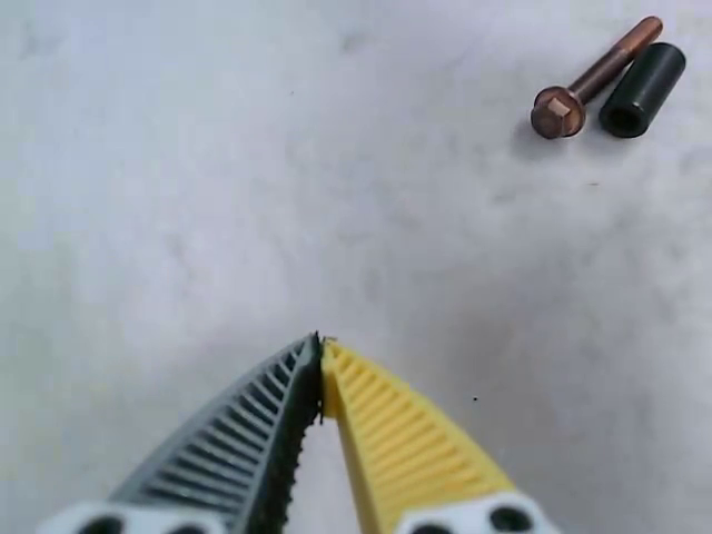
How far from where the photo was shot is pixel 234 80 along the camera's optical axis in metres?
0.216

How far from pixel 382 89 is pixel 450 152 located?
1.63 inches

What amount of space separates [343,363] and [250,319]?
0.205 ft

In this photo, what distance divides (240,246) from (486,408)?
0.335 feet

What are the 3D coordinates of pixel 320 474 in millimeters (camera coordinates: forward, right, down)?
(153, -11, 63)

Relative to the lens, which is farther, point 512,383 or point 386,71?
point 386,71

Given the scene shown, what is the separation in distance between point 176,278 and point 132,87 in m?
0.096

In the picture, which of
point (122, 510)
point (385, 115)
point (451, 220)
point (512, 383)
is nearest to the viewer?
point (122, 510)

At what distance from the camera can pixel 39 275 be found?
18.8cm

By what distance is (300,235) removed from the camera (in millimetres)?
185

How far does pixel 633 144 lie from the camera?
0.613ft

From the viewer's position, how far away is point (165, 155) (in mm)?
204

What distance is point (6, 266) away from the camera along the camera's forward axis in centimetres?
19.1

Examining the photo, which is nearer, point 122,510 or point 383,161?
point 122,510

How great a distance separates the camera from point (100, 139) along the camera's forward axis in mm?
210

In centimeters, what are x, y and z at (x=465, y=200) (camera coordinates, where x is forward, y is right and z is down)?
(18.4, 4.0, -2.4)

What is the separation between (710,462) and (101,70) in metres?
0.272

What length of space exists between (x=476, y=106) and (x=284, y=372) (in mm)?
138

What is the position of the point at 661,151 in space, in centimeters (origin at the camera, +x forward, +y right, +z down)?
(18.5, 11.1, -4.2)

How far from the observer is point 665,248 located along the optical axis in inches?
6.71

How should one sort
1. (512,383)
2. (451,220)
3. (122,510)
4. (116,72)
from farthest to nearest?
(116,72) → (451,220) → (512,383) → (122,510)

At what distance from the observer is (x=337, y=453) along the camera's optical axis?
154 mm

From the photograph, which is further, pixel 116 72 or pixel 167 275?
pixel 116 72
